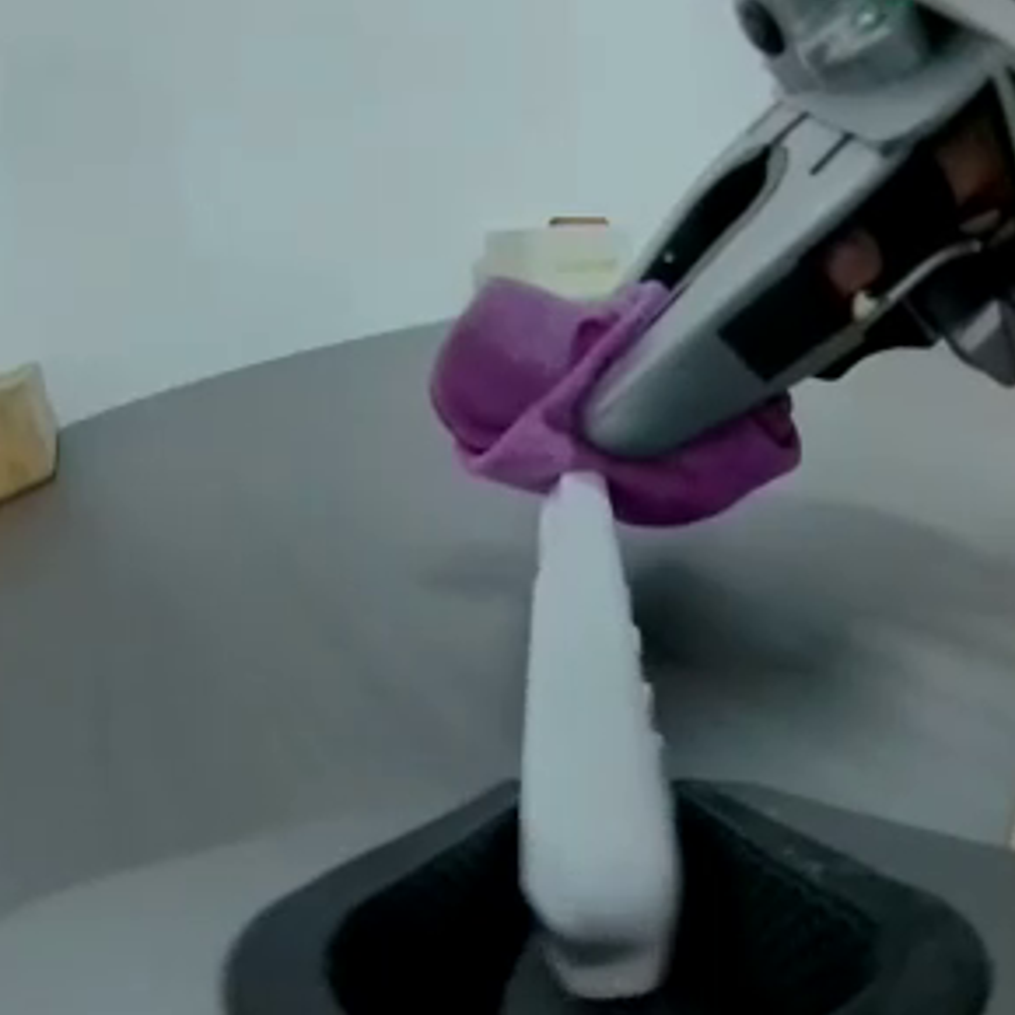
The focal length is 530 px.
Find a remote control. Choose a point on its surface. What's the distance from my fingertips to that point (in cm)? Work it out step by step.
Where the fingertips would meet: pixel (621, 773), depth: about 11.0 cm
Remote control: pixel (593, 729), depth: about 9.1 cm
Forward = object depth - fingertip depth = 9.1 - 11.0 = -1.9 cm
Right of the fingertips: about -0.7 cm
Down from the fingertips: about -1.7 cm
Total distance = sqrt(forward^2 + right^2 + down^2) = sqrt((-1.9)^2 + (-0.7)^2 + (-1.7)^2) = 2.6 cm
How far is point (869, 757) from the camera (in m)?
0.119
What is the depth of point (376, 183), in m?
0.620
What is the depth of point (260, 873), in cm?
9.6
